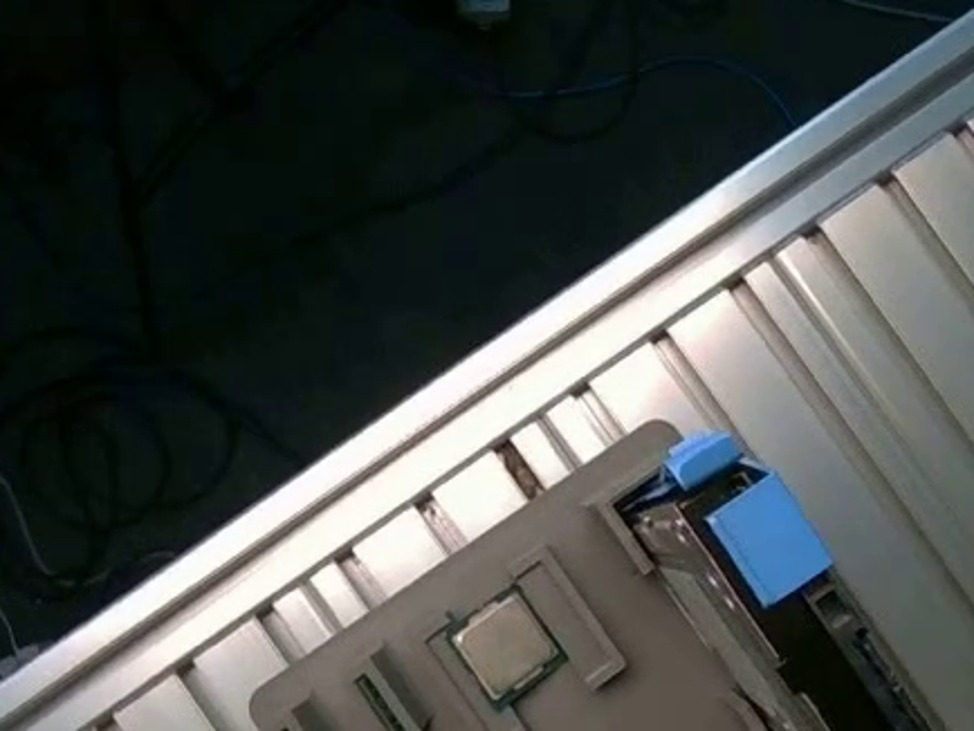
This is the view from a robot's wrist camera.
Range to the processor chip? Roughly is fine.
14in
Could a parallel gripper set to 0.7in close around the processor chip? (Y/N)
N
